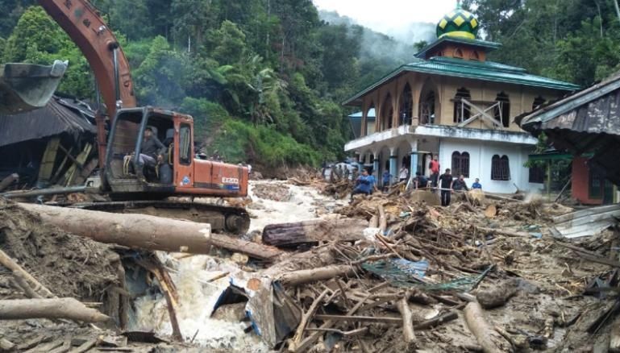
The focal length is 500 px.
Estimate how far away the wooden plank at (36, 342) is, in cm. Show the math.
Opposite edges: (17, 349), (51, 336)
Actual size ≈ 31.0 cm
Apparent size = sqrt((51 - 17)^2 + (349 - 336)^2) = 36 px
Depth = focal length * actual size / apparent size = 500 * 31.0 / 36 = 430.6 cm
